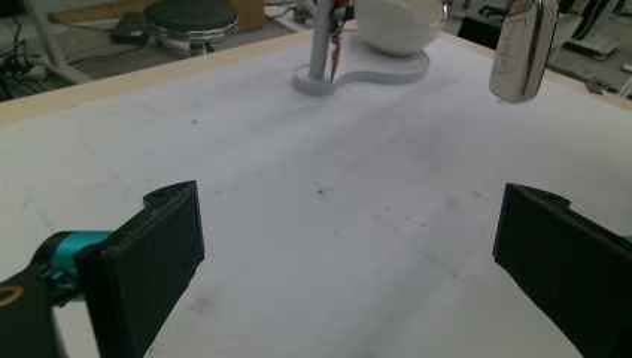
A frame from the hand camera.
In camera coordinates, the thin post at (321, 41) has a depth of 14.7 inches.
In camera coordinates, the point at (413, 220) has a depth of 10.5 inches.
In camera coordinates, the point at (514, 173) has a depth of 13.1 inches.
